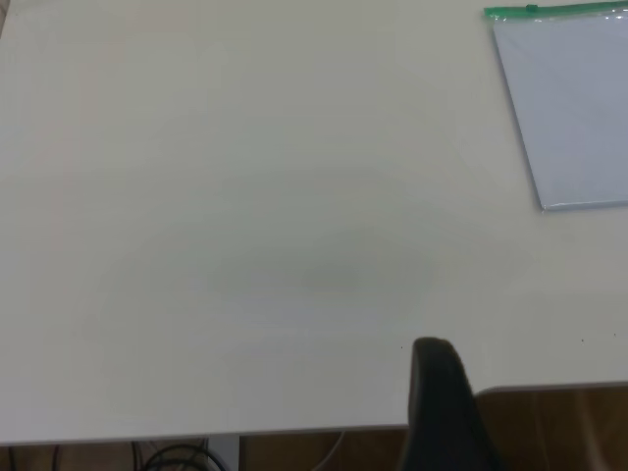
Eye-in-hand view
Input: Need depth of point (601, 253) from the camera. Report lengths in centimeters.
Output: ~49.8 cm
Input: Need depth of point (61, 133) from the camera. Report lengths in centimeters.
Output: ~56.4 cm
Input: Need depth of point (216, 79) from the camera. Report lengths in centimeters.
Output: ~59.1 cm
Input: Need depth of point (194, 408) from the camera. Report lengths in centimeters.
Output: ~44.6 cm
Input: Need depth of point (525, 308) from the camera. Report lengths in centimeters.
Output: ~47.7 cm
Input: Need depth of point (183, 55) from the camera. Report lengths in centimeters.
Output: ~60.5 cm
